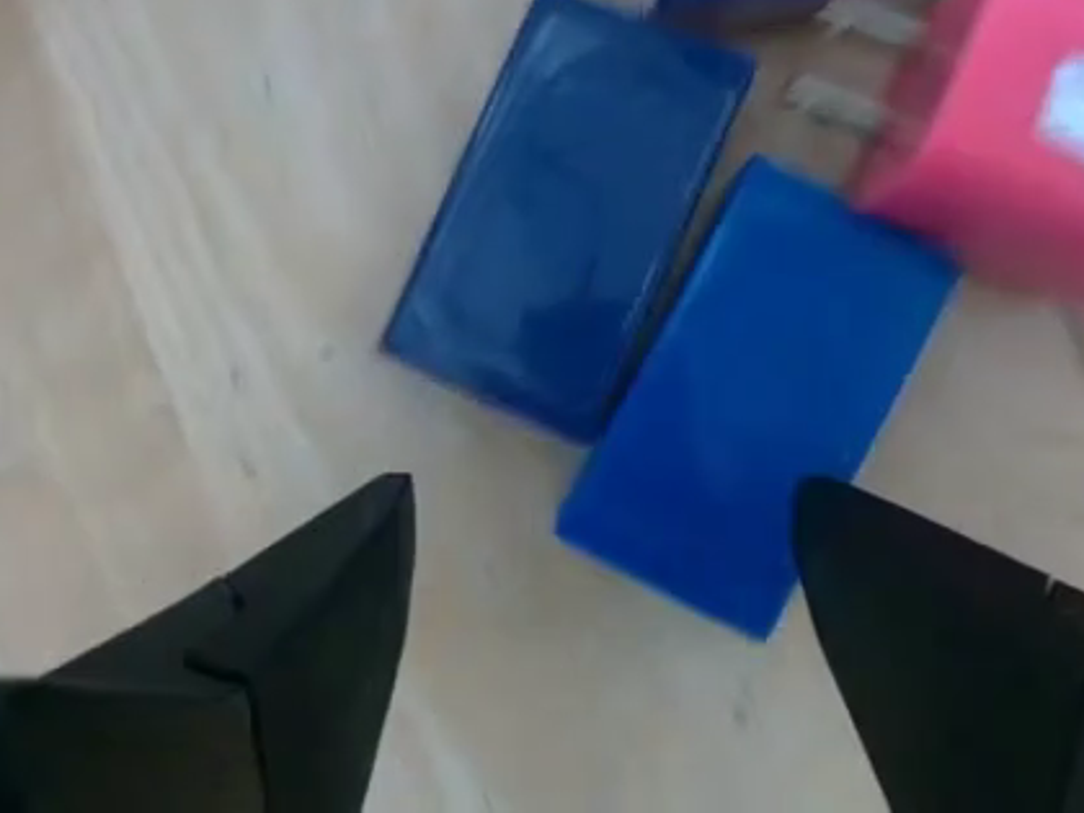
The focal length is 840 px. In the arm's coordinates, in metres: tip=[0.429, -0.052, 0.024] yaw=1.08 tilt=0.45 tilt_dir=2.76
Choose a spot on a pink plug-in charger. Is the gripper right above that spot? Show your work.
Pink plug-in charger: at (1077, 117)
Where the gripper would land: (601, 496)
Gap right in the image: about 0.055 m
Gap up in the image: about 0.045 m
Image right, in the arm's axes = (cos(yaw), sin(yaw)) = (cos(1.08), sin(1.08)) = (0.471, 0.882)
Image up, in the arm's axes = (-sin(yaw), cos(yaw)) = (-0.882, 0.471)
Move = gap right * image right + gap up * image up = 0.055 * (0.471, 0.882) + 0.045 * (-0.882, 0.471) = (-0.014, 0.070) m
Goal = tip + move = (0.429, -0.052) + (-0.014, 0.070) = (0.415, 0.018) m
Length of the move = sqrt((-0.014)^2 + 0.070^2) = 0.071 m
Lined up (within 0.02 m)? 0.071 >= 0.02, so no
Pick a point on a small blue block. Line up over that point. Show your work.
Small blue block: at (757, 403)
Where the gripper would land: (601, 496)
Gap right in the image: about 0.022 m
Gap up in the image: about 0.013 m
Image right, in the arm's axes = (cos(yaw), sin(yaw)) = (cos(1.08), sin(1.08)) = (0.471, 0.882)
Image up, in the arm's axes = (-sin(yaw), cos(yaw)) = (-0.882, 0.471)
Move = gap right * image right + gap up * image up = 0.022 * (0.471, 0.882) + 0.013 * (-0.882, 0.471) = (-0.001, 0.026) m
Goal = tip + move = (0.429, -0.052) + (-0.001, 0.026) = (0.428, -0.026) m
Length of the move = sqrt((-0.001)^2 + 0.026^2) = 0.026 m
Lined up before moving (within 0.02 m)? 0.026 >= 0.02, so no
